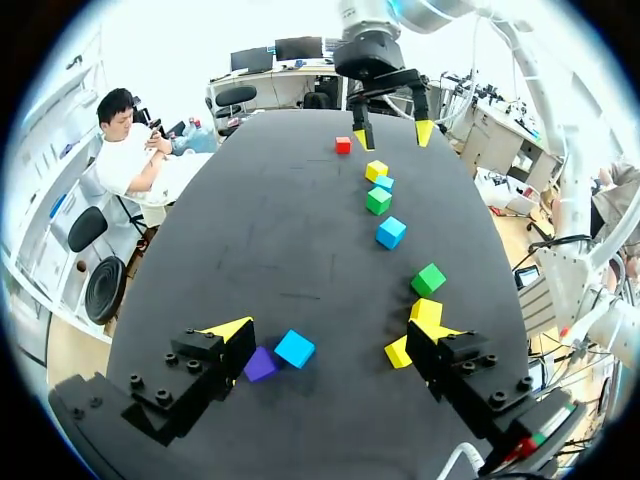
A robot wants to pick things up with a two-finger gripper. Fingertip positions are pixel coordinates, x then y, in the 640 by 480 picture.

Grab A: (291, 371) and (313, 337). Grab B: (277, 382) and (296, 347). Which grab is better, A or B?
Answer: A

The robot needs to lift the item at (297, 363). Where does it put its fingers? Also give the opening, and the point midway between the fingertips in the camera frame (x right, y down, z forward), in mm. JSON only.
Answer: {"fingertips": [[268, 333], [329, 367]], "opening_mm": 79, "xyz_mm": [-36, 118, 211]}

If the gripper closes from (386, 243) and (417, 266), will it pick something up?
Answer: No

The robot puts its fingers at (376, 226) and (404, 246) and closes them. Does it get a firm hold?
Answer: Yes

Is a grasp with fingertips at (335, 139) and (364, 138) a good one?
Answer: No

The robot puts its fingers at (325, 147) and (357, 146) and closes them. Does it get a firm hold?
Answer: Yes

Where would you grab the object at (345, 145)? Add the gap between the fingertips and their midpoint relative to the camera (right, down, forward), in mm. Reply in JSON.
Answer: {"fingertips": [[328, 148], [355, 147]], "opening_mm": 66, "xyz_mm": [29, -226, 457]}

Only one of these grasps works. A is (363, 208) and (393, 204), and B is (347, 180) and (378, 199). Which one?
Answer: A

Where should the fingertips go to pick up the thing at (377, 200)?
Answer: [[365, 193], [390, 217]]

